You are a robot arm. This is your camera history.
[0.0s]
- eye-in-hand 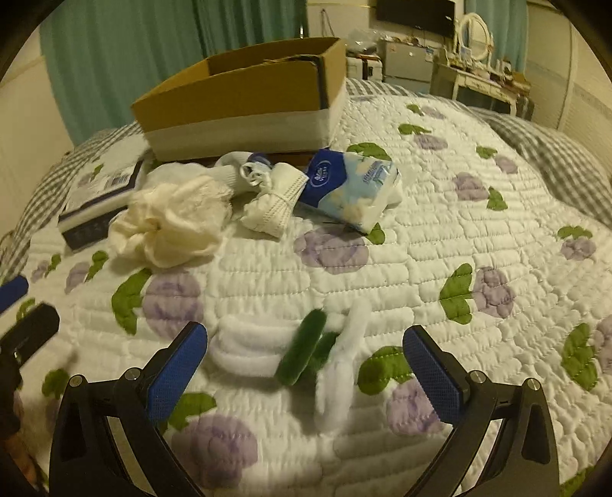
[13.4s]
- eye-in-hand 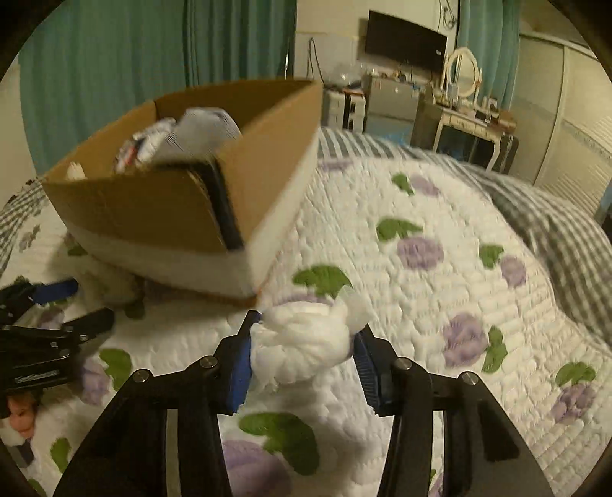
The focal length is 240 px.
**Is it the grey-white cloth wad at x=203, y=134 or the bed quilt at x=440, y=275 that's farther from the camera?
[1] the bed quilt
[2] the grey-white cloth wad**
1

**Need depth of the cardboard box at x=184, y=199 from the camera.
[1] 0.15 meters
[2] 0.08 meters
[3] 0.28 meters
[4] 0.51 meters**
2

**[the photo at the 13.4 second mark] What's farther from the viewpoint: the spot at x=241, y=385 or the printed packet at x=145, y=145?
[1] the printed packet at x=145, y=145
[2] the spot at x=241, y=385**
1

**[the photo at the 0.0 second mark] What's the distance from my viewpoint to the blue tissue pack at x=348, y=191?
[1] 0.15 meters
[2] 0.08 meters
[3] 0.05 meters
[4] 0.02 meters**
1

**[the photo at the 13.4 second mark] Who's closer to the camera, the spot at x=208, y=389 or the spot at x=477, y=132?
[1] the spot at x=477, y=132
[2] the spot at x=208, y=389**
2

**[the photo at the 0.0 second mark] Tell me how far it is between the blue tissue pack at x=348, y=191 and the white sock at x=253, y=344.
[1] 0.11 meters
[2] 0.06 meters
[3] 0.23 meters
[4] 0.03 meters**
1

